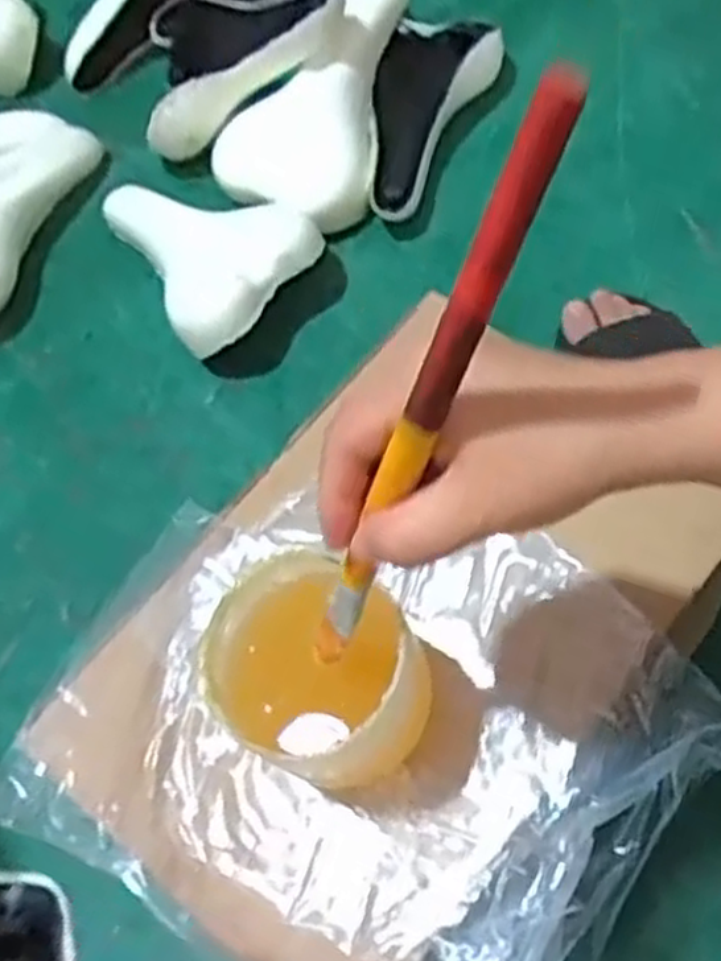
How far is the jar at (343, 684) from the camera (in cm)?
46.2
